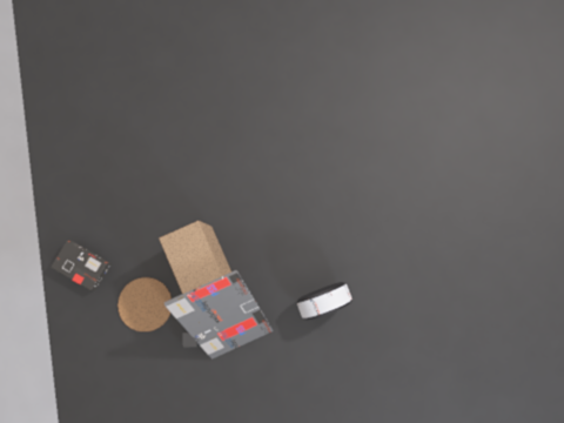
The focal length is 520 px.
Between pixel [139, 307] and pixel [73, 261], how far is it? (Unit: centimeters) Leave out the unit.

13.2

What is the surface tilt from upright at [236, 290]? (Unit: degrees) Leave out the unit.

37

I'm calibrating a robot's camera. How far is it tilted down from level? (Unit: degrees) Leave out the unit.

85

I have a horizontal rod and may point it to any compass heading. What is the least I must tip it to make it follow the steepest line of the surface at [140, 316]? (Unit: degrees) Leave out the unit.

0

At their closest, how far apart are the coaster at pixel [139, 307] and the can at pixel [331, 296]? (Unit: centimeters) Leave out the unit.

21.3

